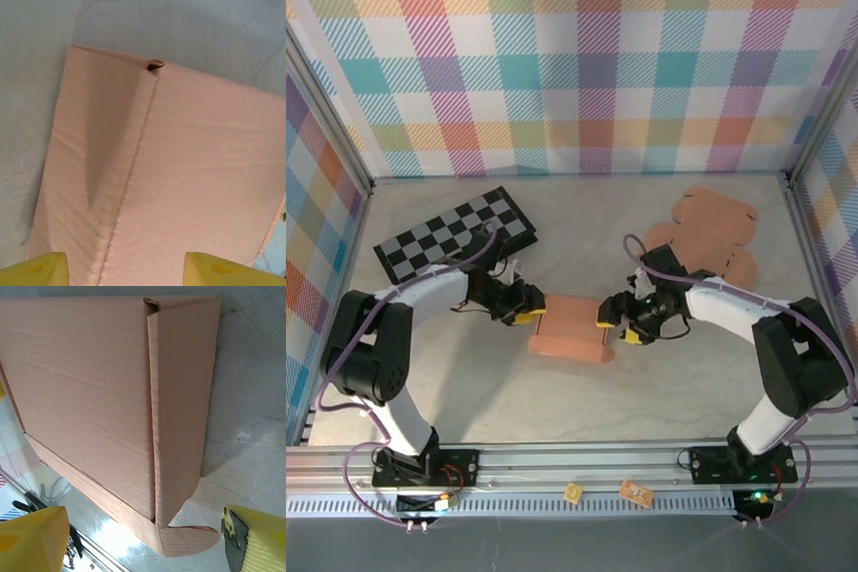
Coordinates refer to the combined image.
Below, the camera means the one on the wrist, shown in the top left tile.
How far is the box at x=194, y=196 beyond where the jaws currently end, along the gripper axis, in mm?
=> Roughly 36 mm ahead of the tips.
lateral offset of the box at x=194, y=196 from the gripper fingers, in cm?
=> Approximately 2.7 cm right.
